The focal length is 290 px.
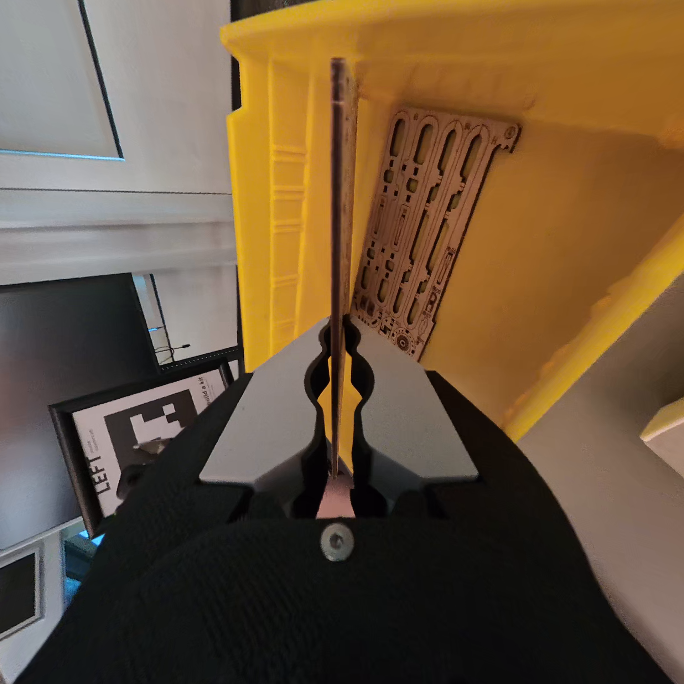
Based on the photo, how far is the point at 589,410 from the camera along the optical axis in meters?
0.149

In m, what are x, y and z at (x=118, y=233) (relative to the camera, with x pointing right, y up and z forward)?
(-1.478, 0.719, 1.895)

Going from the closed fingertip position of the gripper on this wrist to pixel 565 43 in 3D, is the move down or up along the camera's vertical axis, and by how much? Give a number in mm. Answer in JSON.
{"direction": "up", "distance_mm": 66}

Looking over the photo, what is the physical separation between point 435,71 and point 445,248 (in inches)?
3.33

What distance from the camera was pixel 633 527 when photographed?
0.146m

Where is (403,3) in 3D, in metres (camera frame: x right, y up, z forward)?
(0.015, 0.082, 0.069)

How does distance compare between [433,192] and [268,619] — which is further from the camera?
[433,192]

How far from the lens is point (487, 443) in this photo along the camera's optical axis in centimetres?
7.2

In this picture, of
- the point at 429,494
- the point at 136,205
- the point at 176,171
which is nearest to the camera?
the point at 429,494

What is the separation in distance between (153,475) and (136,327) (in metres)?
1.210

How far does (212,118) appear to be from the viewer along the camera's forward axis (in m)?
1.932

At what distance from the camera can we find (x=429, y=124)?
0.167 metres

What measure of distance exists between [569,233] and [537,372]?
0.233ft

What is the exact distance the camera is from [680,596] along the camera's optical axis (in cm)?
13.8

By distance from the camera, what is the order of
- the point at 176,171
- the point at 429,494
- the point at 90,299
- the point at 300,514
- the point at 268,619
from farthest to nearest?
the point at 176,171, the point at 90,299, the point at 300,514, the point at 429,494, the point at 268,619

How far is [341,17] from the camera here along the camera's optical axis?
0.086 meters

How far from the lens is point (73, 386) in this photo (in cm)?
106.9

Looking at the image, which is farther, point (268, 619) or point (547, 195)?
point (547, 195)

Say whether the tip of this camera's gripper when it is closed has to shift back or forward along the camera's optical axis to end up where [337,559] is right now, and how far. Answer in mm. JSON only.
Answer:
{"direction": "back", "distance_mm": 102}

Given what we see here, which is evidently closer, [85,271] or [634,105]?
[634,105]

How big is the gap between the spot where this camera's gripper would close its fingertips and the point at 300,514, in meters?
0.262

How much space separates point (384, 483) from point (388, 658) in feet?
0.108

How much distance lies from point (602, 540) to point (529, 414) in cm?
14.3

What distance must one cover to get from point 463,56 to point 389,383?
106 millimetres

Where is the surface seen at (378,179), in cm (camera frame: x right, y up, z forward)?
(2.7, 11.7, 20.7)

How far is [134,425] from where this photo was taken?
567 mm

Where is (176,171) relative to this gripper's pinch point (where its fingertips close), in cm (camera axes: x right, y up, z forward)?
(-117.0, 119.3, 187.4)
